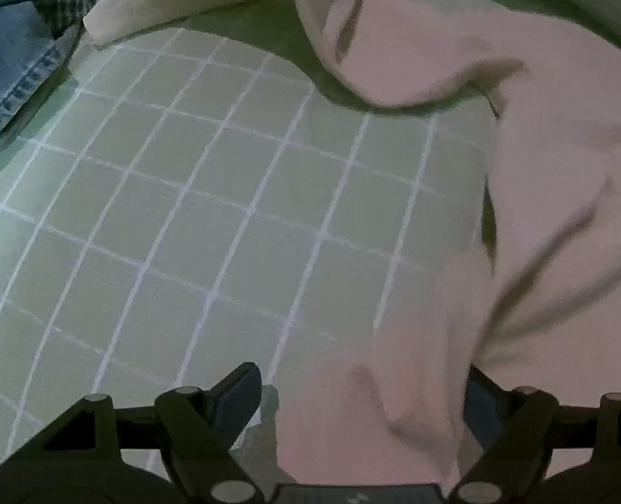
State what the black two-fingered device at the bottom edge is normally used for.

Grasping and holding objects

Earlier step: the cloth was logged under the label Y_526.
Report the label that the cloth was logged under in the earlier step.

The cloth was logged under the label Y_526.

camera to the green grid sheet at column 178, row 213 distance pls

21 cm

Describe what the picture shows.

A black two-fingered gripper is above a green sheet with a white grid pattern, with a pinkish cloth bunched up on the right and a bit of blue denim-like fabric in the top left corner.

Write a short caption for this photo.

Gripper over rumpled fabrics

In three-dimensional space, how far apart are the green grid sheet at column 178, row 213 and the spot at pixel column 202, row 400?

12 cm

